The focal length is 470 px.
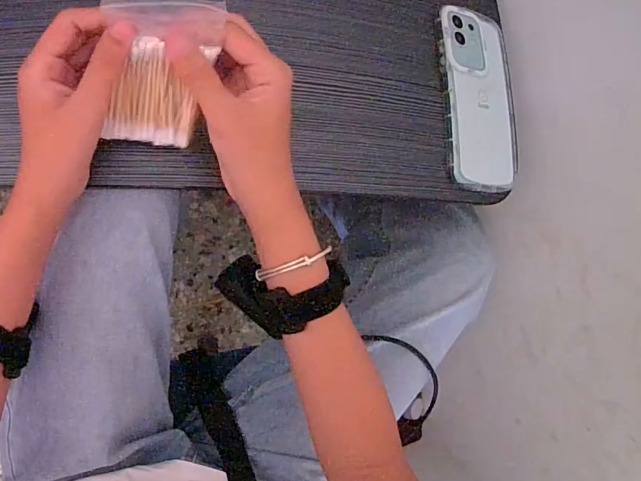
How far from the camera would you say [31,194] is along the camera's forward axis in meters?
0.23

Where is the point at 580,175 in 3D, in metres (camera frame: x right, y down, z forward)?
(0.269, -0.063, 0.418)

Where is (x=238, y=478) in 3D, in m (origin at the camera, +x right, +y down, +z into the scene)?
(-0.066, 0.219, 0.383)

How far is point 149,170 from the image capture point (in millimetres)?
298

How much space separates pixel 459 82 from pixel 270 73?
19.9cm

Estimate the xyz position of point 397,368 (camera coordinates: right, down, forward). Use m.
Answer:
(0.082, 0.128, 0.460)

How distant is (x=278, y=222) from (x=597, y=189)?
326mm

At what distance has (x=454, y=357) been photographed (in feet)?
2.23

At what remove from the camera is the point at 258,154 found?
10.75 inches

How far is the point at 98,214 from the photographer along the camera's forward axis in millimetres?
297

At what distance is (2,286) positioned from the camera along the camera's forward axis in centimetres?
22.9

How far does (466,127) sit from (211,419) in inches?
14.61

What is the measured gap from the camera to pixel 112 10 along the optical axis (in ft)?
0.70

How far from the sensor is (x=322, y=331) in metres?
0.32

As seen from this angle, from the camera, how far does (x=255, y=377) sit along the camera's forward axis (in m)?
0.48
